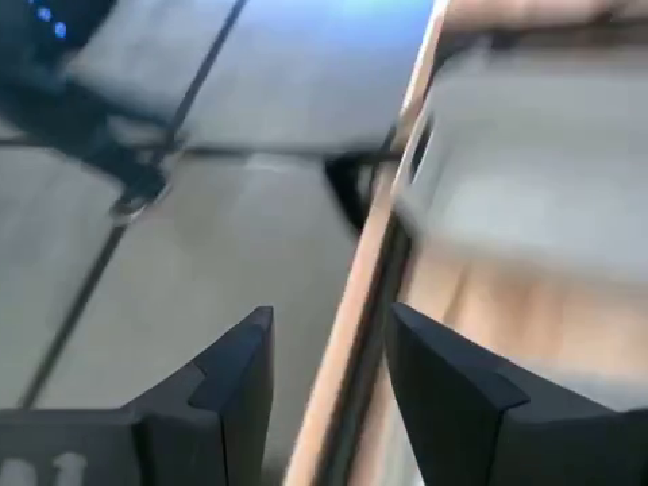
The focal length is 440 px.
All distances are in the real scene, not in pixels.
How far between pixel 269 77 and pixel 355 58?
1.190 feet

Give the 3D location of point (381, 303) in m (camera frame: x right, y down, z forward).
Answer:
(0.042, 0.045, 0.332)

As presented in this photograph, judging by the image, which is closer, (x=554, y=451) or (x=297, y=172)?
(x=554, y=451)

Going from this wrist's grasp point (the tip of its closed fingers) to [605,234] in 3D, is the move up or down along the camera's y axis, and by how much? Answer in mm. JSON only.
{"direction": "up", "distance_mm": 26}

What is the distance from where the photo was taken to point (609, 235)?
319mm

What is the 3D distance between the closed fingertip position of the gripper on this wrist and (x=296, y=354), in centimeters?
113.7

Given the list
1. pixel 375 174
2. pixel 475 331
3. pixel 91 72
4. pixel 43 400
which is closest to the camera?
pixel 475 331

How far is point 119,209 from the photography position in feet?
5.589

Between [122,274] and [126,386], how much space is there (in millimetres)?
418

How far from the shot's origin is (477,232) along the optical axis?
0.348m

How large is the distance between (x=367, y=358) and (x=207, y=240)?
1.251m

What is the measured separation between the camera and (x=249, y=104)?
5.732ft

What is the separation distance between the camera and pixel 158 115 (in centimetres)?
191.3

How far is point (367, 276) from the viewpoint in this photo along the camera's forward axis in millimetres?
343

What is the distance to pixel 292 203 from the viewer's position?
4.763ft

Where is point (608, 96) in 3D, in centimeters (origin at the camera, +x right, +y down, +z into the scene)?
(18.6, -9.6, 30.3)

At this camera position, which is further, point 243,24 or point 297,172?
point 243,24

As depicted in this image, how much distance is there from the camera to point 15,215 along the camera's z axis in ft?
6.318

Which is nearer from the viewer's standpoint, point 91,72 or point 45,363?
point 45,363

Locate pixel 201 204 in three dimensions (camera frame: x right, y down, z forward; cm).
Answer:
(-45.0, -14.1, 157.6)

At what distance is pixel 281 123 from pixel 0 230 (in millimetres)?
1431

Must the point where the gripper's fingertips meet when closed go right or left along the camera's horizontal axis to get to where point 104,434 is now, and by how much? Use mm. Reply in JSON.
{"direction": "left", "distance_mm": 18}

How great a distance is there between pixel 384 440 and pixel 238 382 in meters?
0.263

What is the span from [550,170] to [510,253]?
0.073 m

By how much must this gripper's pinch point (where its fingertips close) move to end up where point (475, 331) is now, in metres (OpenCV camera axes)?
(0.105, 0.042, 0.205)

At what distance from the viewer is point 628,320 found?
0.292 metres

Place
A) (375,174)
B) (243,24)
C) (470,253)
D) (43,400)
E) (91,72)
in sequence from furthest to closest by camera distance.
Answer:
(91,72)
(243,24)
(43,400)
(375,174)
(470,253)
